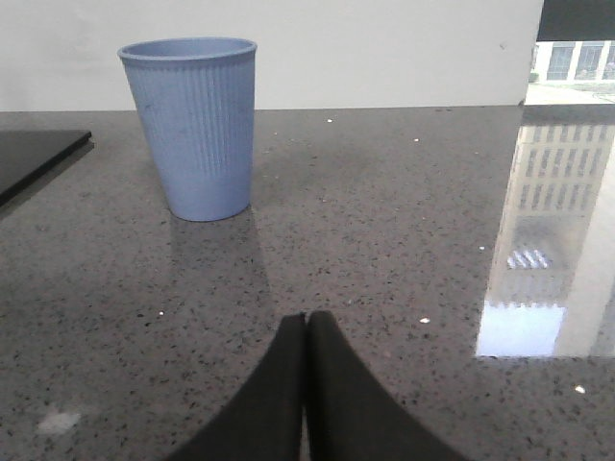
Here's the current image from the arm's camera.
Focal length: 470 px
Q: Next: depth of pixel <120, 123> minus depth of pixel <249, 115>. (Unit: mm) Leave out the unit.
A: 222
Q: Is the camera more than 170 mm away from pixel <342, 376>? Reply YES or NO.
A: NO
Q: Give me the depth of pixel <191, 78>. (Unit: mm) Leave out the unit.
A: 257
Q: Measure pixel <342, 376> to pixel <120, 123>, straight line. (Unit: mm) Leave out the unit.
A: 499
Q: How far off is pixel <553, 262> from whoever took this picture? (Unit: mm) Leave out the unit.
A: 267
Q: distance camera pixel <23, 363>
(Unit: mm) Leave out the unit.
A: 205
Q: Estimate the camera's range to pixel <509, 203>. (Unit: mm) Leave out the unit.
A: 332
